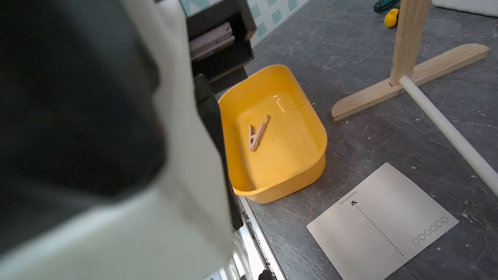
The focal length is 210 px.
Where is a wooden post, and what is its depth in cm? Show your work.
Pixel: (413, 31)
Opposite edges: (396, 33), (421, 36)
Apparent size = √((421 − 396)² + (36 − 33)²) = 25 px
Actual size ≈ 3.4 cm
Depth = focal length × actual size ÷ apparent size = 210 × 3.4 ÷ 25 = 28.6 cm
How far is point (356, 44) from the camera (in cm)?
43.6
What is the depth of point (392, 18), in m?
0.398
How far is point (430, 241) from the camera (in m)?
0.241
